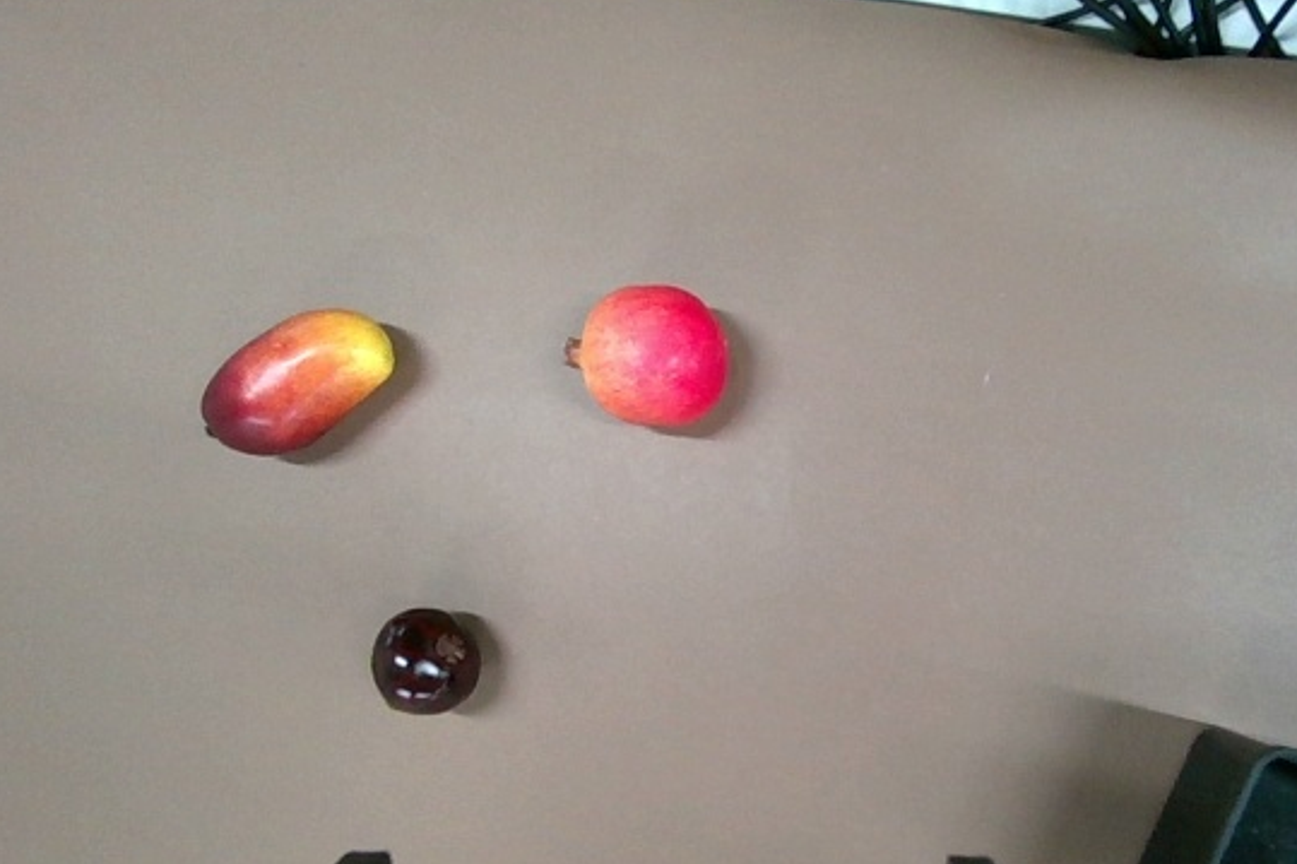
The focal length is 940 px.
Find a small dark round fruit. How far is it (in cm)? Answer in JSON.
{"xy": [427, 660], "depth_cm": 51.4}
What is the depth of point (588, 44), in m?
0.541
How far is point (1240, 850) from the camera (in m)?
0.479
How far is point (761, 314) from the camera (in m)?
0.524
